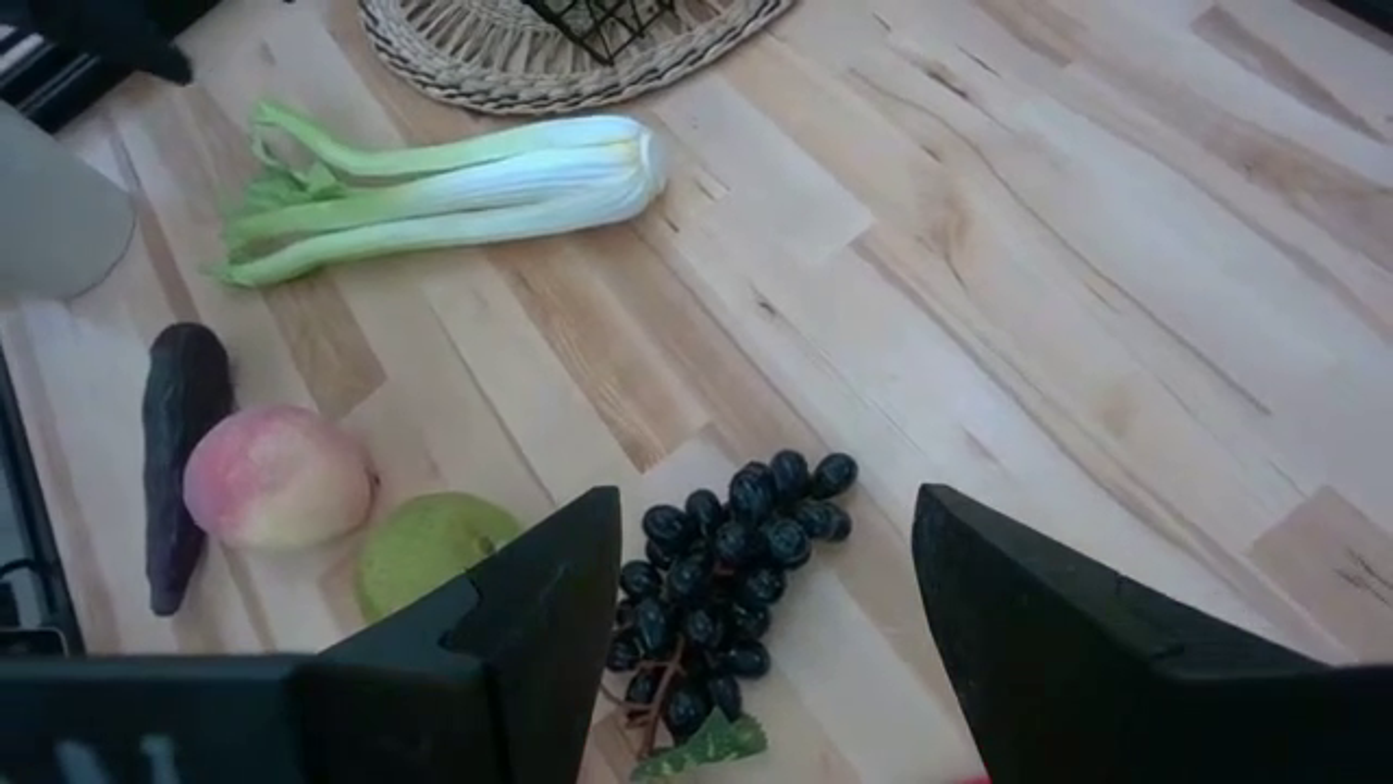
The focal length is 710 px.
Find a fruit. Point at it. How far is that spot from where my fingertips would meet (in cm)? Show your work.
Where the fingertips would meet: at (777, 514), depth ≈ 10.9 cm
Fruit: at (277, 475), depth ≈ 33.1 cm
Forward = object depth - fingertip depth = 33.1 - 10.9 = 22.2 cm
Right of the fingertips ≈ -21.4 cm
Down from the fingertips ≈ 2.0 cm
Straight-line distance = sqrt(forward^2 + right^2 + down^2) = sqrt(22.2^2 + (-21.4)^2 + 2.0^2) = 30.9 cm
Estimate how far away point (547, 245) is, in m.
0.410
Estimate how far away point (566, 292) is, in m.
0.397
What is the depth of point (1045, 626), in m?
0.071
